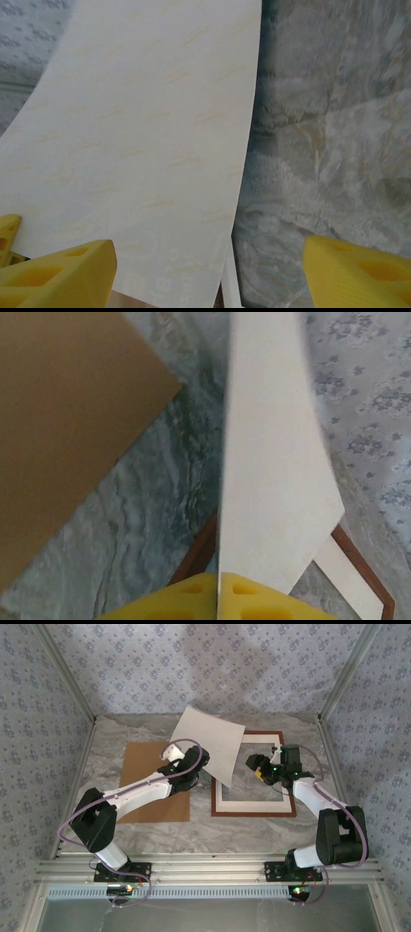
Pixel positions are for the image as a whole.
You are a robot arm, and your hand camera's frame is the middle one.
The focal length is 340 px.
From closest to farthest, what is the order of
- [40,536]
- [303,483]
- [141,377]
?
[40,536] → [141,377] → [303,483]

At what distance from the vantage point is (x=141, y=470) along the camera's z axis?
281mm

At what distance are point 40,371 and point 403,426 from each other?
1.452 feet

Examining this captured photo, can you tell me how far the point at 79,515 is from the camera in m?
0.24

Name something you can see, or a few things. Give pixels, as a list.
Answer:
- sheet [268, 448]

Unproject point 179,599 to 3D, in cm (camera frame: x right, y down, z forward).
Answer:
(-0.6, 2.9, 7.3)

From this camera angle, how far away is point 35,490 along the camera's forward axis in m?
0.22

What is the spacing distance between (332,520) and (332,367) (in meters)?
0.20

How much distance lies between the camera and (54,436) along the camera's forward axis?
24.0cm

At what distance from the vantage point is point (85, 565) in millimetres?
235

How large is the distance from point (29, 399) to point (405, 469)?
0.50 metres

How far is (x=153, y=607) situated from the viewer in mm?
71

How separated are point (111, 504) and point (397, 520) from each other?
20.22 inches

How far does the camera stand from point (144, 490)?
10.99 inches

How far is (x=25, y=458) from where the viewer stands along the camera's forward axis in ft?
0.74

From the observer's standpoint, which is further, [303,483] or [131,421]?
[303,483]

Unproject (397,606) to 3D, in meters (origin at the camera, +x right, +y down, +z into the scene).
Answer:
(0.305, 0.224, 0.525)

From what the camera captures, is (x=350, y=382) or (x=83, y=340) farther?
(x=350, y=382)
